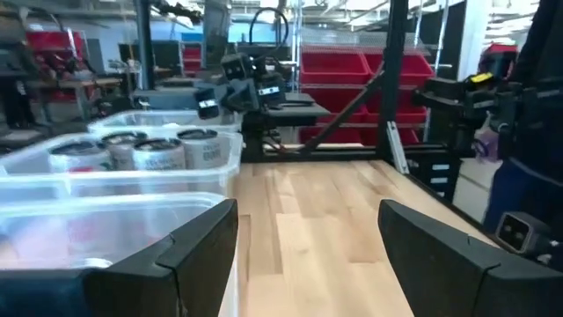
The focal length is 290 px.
Less than 100 centimetres from the camera: is that where point (349, 83) is? Return a boolean.
False
How far back from the lens is point (119, 33), in cm? Tell me briefly.
It's 453 centimetres away.
Please report how much more distance separates the camera from point (115, 99) than from point (517, 229). Report lengths in cm. Tell me briefly.
I'd say 408 centimetres.
What's the depth of point (24, 40) in this frame, in cm? Tell me briefly.
I'd estimate 407 centimetres.
What's the spatial distance between point (8, 93) and point (349, 83), in cm? Tell me briefly.
About 467 centimetres apart.
Estimate how far from the lens point (8, 93) is. Report lengths in cm. Tell me briefly.
Estimated at 395 centimetres.
